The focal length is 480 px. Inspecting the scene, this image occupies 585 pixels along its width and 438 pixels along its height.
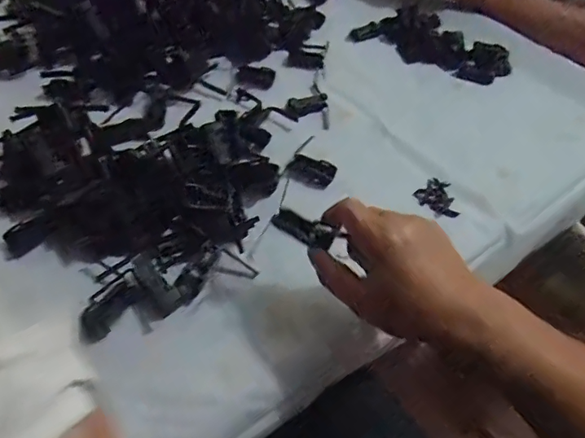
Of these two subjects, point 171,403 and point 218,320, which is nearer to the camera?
point 171,403

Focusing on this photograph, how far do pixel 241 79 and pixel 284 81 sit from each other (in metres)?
0.051

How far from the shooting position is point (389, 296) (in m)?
0.317

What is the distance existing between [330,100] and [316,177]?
12.9 centimetres

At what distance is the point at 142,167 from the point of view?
1.418 ft

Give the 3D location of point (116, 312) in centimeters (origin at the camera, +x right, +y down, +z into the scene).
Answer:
(-13.0, 6.9, 35.6)

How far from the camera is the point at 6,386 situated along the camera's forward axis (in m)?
0.236

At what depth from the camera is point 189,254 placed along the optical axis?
0.393m

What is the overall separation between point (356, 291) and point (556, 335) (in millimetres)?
130

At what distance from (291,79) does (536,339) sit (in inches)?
15.54

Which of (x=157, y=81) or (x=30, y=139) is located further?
(x=157, y=81)

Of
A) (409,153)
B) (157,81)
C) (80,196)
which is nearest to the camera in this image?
(80,196)

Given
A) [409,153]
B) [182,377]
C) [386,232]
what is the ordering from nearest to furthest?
[386,232]
[182,377]
[409,153]

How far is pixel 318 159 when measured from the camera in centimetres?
47.5

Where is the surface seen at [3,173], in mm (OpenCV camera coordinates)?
(-244, -38, 406)

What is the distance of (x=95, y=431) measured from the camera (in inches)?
10.26

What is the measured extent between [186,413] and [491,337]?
20.6 cm

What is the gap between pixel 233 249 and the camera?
40.5cm

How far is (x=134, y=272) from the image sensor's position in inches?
14.60

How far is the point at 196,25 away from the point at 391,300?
16.98 inches

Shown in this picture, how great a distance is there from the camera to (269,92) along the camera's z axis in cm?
55.5

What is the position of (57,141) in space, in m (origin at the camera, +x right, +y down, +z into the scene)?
(-0.206, -0.068, 0.421)
